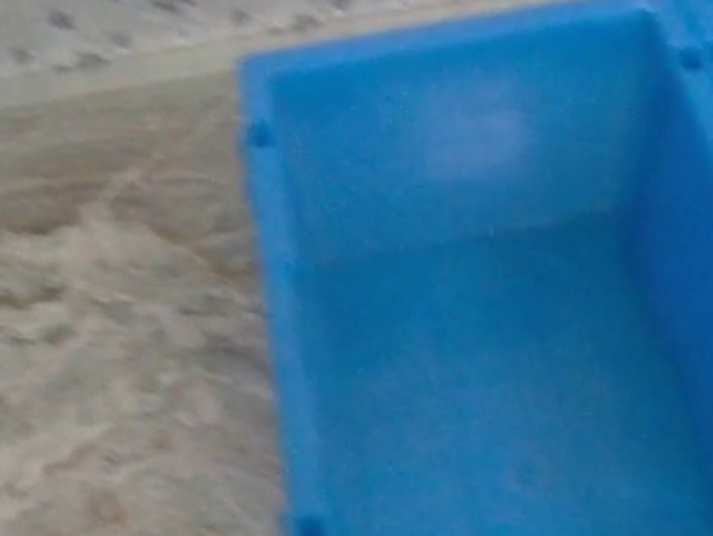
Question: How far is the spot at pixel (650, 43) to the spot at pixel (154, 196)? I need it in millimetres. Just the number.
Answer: 232

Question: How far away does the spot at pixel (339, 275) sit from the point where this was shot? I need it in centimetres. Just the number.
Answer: 40.9

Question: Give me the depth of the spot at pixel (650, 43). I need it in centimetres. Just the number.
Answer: 33.2

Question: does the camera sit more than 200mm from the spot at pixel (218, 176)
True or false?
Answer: true

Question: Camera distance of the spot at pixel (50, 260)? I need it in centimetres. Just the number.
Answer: 44.0

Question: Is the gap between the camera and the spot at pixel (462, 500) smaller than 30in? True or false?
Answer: true

